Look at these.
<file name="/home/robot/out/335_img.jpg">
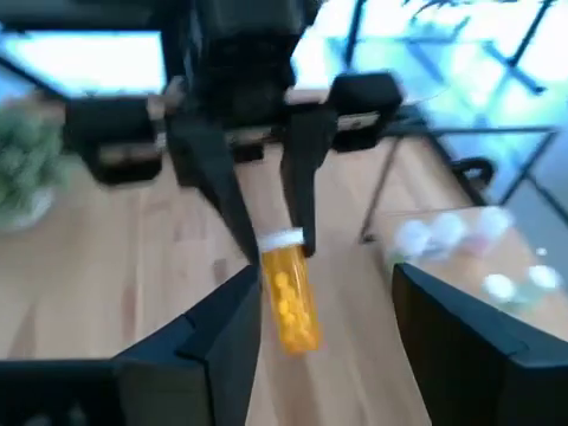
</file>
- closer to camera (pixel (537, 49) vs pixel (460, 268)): Pixel (460, 268).
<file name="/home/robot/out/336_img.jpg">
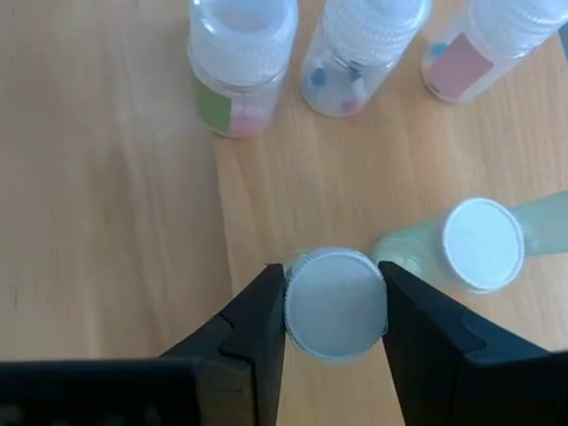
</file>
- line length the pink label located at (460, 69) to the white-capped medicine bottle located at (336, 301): 12.9 cm.
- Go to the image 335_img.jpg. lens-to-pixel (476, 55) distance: 297.0 cm.
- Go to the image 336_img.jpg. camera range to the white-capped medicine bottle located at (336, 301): 9.0 cm.
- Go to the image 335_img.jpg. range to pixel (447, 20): 324.0 cm.
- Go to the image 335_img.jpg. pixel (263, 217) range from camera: 54.5 cm.
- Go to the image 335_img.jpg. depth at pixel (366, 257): 51.2 cm.
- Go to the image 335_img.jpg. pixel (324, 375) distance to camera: 40.2 cm.
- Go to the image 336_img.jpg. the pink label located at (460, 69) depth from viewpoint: 16.4 cm.
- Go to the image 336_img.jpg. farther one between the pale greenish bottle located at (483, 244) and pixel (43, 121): Pixel (43, 121).
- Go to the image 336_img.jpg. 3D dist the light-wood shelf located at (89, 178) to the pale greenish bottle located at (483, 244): 18.1 cm.
